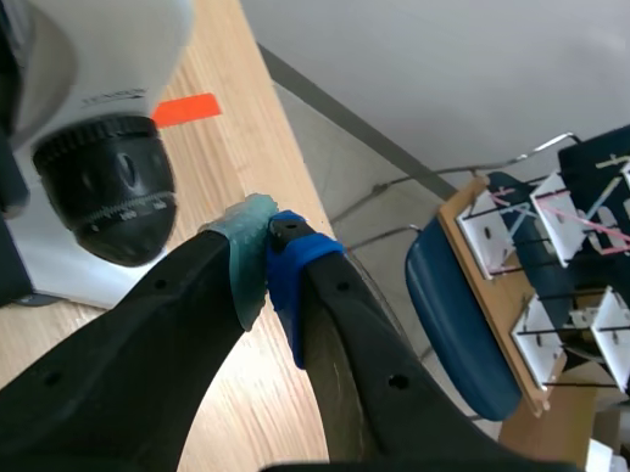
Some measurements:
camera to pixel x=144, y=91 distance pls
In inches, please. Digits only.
7.4

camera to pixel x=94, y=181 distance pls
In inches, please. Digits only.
7.6

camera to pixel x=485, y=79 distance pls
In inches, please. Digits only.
45.7

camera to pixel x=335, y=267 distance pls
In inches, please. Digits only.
3.9

